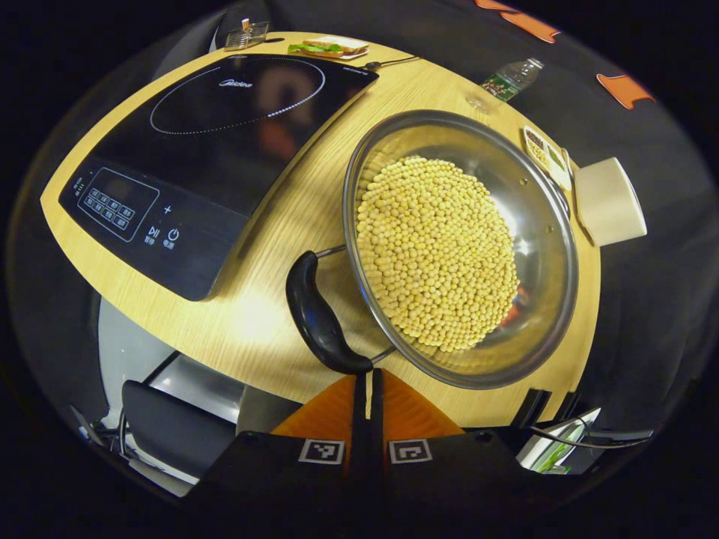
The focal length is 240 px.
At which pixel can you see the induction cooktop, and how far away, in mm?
(201, 164), 120 mm

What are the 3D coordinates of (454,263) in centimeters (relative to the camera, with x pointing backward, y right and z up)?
(-19.8, 8.3, 0.6)

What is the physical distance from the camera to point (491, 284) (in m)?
0.20

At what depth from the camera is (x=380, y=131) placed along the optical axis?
5.72 inches

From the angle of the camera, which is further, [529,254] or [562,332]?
[529,254]

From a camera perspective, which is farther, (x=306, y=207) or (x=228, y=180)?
(x=306, y=207)

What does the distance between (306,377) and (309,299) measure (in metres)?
0.09

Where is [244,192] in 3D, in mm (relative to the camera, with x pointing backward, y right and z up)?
(-125, -69, 53)

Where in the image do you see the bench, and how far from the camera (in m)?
(296,224), 0.176 m

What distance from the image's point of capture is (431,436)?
0.07 metres

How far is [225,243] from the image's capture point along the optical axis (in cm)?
11.7

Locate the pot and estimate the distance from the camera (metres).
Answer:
(546, 247), 0.201 metres

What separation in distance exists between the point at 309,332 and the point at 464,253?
0.16 metres

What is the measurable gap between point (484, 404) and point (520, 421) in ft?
0.31

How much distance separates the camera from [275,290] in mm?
163

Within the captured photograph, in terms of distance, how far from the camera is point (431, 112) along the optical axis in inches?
6.37

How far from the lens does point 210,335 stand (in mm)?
143

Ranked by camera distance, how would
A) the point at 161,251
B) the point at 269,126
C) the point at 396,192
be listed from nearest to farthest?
the point at 161,251
the point at 269,126
the point at 396,192

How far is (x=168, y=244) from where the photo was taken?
0.11 meters

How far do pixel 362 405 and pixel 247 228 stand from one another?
0.12m
